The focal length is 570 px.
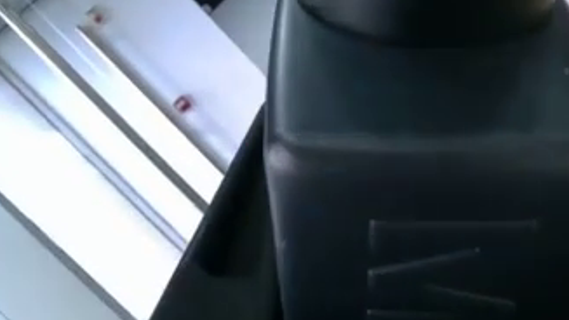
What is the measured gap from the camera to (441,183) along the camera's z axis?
5.6cm

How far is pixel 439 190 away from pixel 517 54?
0.76 inches

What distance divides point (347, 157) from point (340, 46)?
0.015 metres

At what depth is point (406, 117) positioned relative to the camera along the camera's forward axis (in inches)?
2.21

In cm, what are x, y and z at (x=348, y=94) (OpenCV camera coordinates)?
(0.7, -0.7, 5.9)

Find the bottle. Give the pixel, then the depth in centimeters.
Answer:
(441, 164), 5.4 centimeters

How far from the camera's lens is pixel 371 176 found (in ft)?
0.183

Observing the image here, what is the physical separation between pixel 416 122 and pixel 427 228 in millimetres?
12

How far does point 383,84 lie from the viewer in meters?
0.059

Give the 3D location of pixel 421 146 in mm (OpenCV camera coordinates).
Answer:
(13, -1, 54)

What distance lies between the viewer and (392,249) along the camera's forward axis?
0.062 m

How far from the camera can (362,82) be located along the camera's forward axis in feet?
0.197

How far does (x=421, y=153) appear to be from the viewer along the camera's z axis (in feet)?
0.178

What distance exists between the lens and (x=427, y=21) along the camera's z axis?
6.1 centimetres
